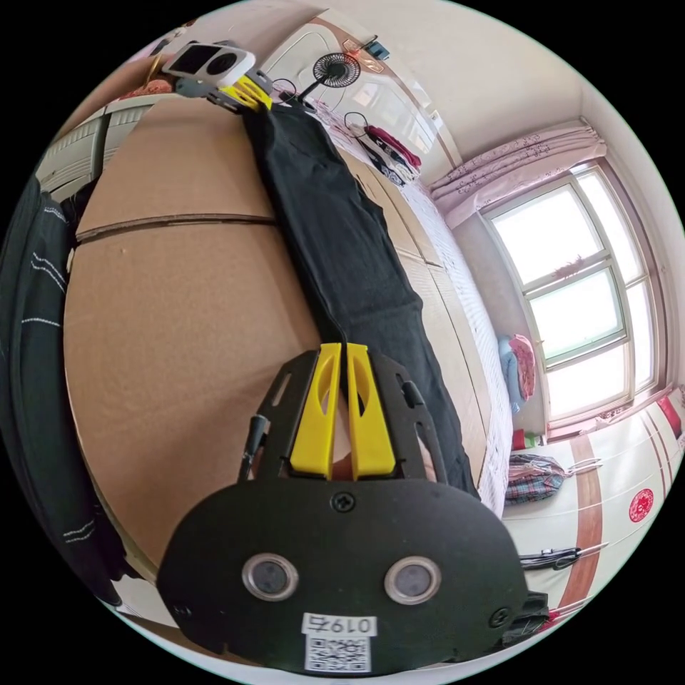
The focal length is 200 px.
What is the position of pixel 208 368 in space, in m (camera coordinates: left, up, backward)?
(0.118, -0.018, -0.153)

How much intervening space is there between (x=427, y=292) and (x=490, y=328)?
6.422ft

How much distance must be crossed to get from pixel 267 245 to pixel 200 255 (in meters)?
0.091

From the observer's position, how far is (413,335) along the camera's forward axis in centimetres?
38.3

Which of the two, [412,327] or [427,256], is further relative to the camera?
[427,256]

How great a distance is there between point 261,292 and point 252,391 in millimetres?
108

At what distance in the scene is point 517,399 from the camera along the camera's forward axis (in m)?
1.791

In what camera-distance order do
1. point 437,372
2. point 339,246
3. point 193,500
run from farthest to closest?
1. point 437,372
2. point 339,246
3. point 193,500

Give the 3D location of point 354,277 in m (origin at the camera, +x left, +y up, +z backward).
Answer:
(-0.021, 0.116, -0.320)

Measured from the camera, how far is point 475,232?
209.3cm

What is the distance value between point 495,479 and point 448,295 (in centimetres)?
106.3

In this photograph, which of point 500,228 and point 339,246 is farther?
point 500,228

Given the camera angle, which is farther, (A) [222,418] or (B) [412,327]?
(B) [412,327]

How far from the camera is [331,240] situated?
0.313m

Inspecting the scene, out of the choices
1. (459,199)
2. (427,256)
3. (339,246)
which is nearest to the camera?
(339,246)

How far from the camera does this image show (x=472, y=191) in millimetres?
1825

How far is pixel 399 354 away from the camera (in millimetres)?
324

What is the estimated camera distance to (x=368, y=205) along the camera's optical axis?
45.2cm

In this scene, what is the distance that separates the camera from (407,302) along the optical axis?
1.324ft

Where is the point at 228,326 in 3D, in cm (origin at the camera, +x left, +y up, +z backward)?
(11.0, 2.1, -17.5)

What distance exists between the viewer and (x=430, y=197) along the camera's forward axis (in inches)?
78.23

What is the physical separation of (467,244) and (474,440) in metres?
2.687

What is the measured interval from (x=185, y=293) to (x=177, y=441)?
0.133 meters
